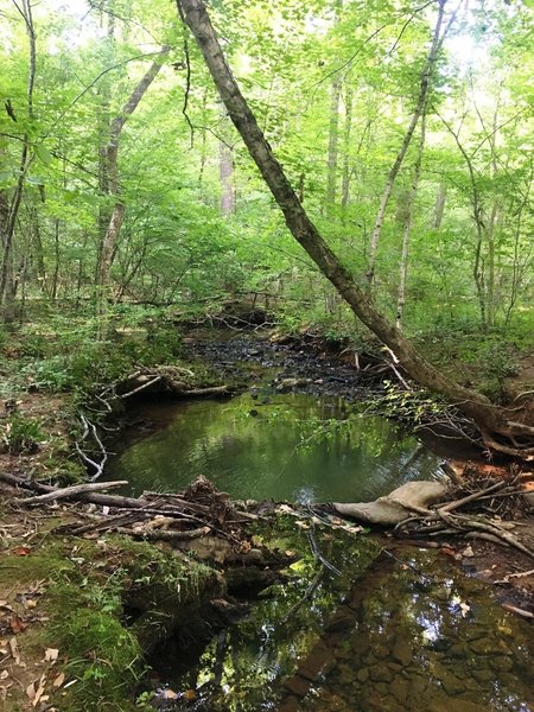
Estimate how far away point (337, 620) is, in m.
4.223
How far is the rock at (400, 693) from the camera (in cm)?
348.8
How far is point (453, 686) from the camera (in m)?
3.543
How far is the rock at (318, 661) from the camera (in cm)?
372.1
